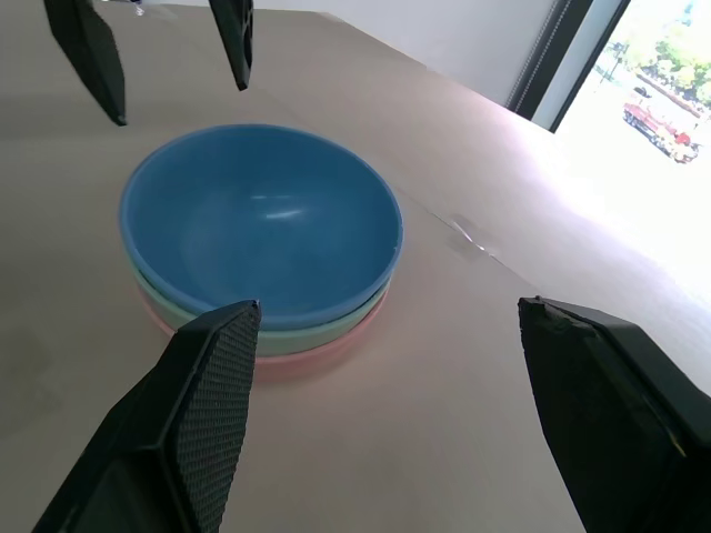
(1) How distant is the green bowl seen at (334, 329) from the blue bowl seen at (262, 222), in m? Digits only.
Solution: 0.113
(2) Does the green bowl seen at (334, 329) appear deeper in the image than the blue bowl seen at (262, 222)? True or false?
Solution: false
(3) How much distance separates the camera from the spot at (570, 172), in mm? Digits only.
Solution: 570
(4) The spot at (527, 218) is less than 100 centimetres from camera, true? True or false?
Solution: true
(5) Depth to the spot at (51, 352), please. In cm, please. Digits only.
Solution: 21.7
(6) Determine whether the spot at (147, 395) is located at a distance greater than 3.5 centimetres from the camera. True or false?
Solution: true
